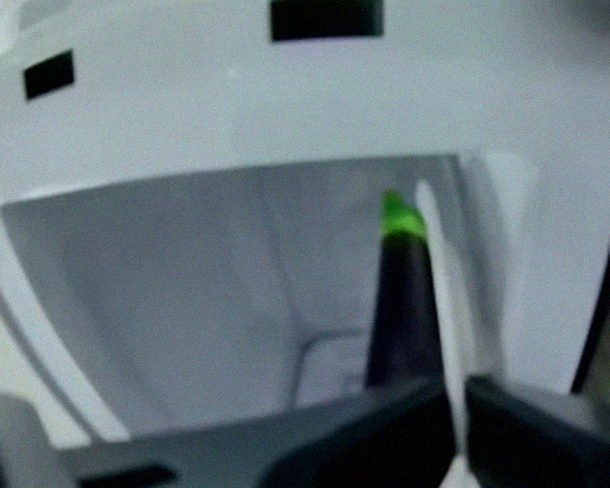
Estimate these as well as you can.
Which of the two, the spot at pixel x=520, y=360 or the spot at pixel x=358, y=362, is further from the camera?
spot at pixel x=358, y=362
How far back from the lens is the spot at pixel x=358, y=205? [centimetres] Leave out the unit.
33.4
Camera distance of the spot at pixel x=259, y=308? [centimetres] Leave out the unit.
36.0
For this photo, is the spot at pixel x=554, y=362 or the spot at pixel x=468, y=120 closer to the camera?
spot at pixel x=468, y=120
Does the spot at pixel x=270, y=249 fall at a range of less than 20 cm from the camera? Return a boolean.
false
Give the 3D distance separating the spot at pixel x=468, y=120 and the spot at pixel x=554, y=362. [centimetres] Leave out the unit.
10.3
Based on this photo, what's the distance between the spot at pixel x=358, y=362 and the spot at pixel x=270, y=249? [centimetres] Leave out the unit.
17.1
